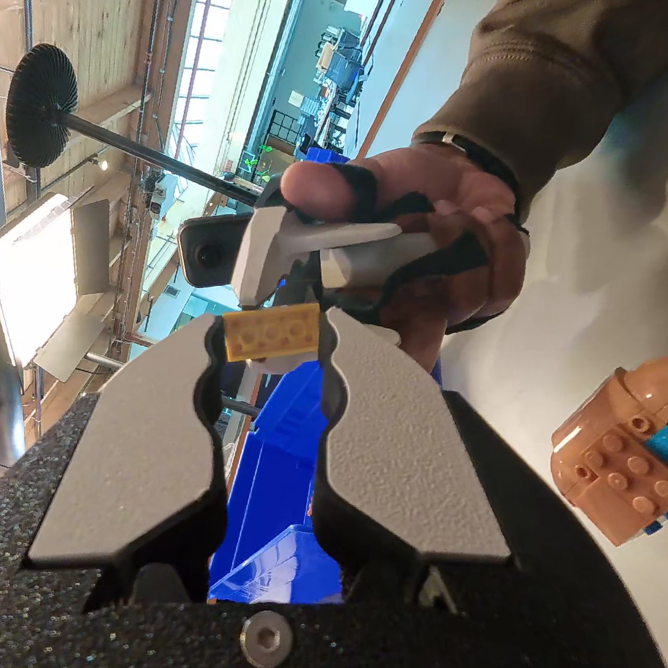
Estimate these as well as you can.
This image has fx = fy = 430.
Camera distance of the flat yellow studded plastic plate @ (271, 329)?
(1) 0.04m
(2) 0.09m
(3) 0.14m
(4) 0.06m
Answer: (3) 0.14m
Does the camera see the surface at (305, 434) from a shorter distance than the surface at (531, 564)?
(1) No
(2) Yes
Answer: (1) No
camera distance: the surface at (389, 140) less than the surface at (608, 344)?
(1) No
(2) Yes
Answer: (1) No
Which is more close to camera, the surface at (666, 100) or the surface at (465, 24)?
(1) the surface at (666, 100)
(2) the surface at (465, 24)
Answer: (1) the surface at (666, 100)
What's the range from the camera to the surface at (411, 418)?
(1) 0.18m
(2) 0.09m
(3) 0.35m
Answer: (2) 0.09m
